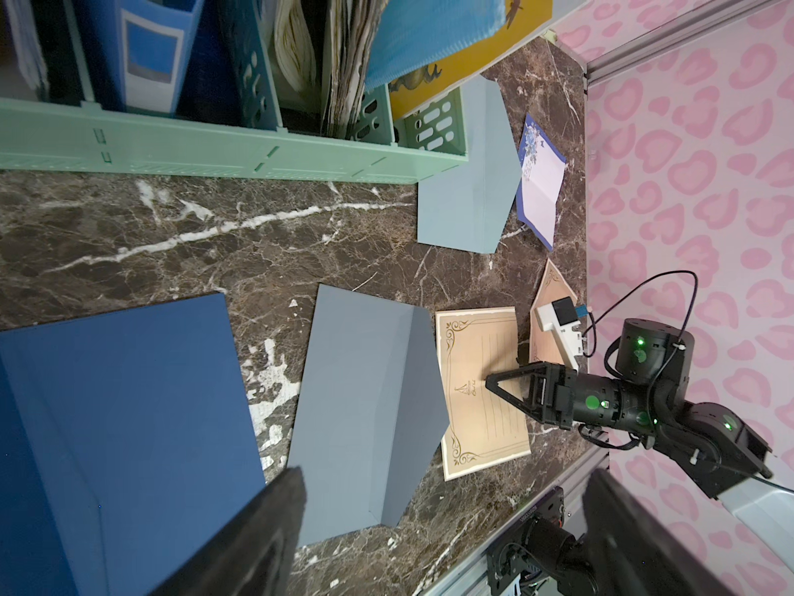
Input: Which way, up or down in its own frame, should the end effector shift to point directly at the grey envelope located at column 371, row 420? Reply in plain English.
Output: To aim directly at the grey envelope located at column 371, row 420, the end effector must shift, in its own frame, down.
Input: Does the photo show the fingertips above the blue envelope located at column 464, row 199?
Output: No.
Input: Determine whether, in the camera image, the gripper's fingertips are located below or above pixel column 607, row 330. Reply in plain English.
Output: In the camera image, the gripper's fingertips are below pixel column 607, row 330.
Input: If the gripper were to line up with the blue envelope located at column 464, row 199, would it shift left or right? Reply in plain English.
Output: To center on the blue envelope located at column 464, row 199, the arm must translate right.
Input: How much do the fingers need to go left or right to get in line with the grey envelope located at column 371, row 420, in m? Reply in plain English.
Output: The horizontal offset in the image from the tool tip to the grey envelope located at column 371, row 420 is 0.075 metres to the left.
